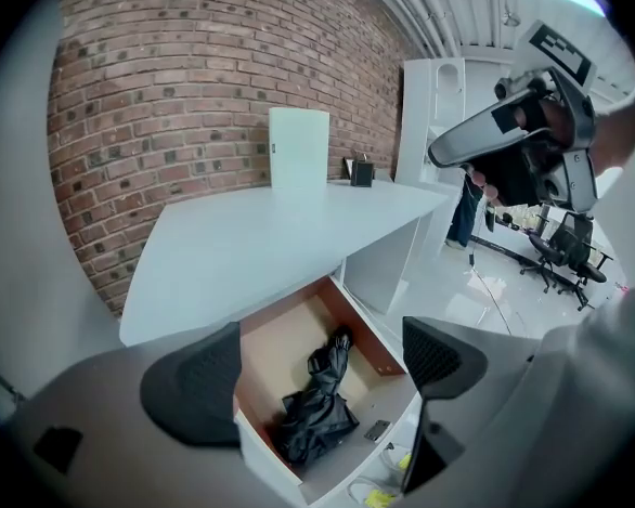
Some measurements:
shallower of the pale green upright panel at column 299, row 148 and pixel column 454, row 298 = pale green upright panel at column 299, row 148
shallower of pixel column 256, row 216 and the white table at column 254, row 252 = white table at column 254, row 252
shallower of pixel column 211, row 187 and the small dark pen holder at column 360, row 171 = pixel column 211, row 187
